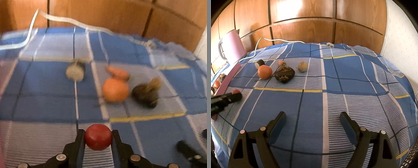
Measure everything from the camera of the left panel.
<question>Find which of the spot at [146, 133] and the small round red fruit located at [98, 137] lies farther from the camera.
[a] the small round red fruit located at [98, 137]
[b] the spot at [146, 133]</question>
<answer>b</answer>
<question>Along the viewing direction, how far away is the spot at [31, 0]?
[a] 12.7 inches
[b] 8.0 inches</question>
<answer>a</answer>
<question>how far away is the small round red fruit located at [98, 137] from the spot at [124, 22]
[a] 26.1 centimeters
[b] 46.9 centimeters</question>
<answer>b</answer>
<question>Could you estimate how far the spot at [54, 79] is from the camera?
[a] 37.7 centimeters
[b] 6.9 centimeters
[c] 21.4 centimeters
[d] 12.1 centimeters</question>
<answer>c</answer>
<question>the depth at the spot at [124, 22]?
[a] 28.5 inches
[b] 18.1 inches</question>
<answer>b</answer>
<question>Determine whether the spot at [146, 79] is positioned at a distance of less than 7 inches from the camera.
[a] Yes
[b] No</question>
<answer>b</answer>
